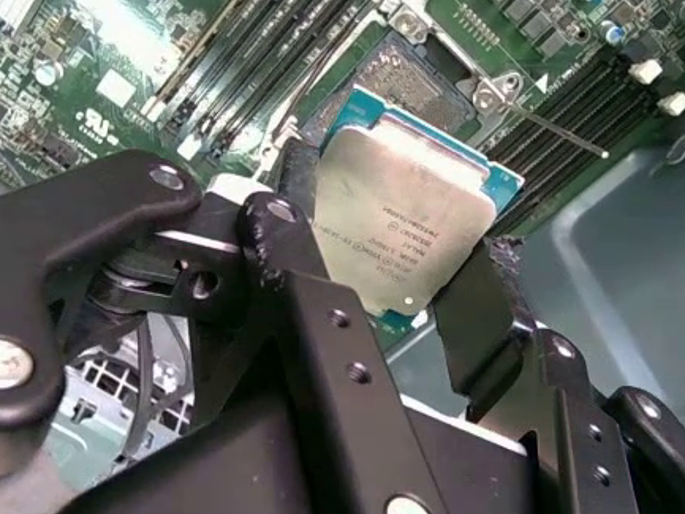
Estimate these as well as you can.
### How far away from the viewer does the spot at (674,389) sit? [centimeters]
~19.3cm

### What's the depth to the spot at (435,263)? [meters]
~0.151m

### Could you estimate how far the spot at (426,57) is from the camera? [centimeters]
~25.6cm

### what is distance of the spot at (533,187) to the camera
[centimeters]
~28.7cm

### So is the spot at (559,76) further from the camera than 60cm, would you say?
No

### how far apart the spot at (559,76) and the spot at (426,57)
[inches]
~2.3in

